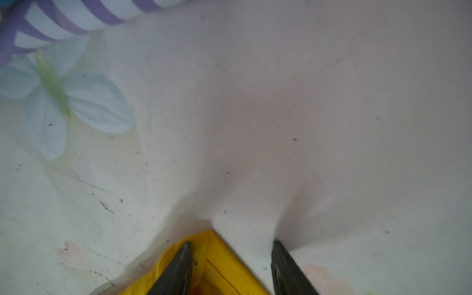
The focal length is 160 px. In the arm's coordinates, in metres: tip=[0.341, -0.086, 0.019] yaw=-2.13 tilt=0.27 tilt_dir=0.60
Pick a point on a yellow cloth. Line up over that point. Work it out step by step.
Yellow cloth: pixel (220, 274)
Spot straight below the gripper: (232, 240)
Gap right in the image ≈ -0.006 m
Gap up in the image ≈ -0.022 m
Image right, in the arm's axes = (cos(yaw), sin(yaw)) = (cos(-2.13), sin(-2.13)) = (-0.531, -0.848)
Image up, in the arm's axes = (-sin(yaw), cos(yaw)) = (0.848, -0.531)
Move = gap right * image right + gap up * image up = -0.006 * (-0.531, -0.848) + (-0.022) * (0.848, -0.531) = (-0.015, 0.017) m
New position = tip + move = (0.341, -0.086) + (-0.015, 0.017) = (0.326, -0.069) m
Distance to move = sqrt((-0.015)^2 + 0.017^2) = 0.023 m
Already lined up (within 0.02 m)? 0.023 >= 0.02, so no
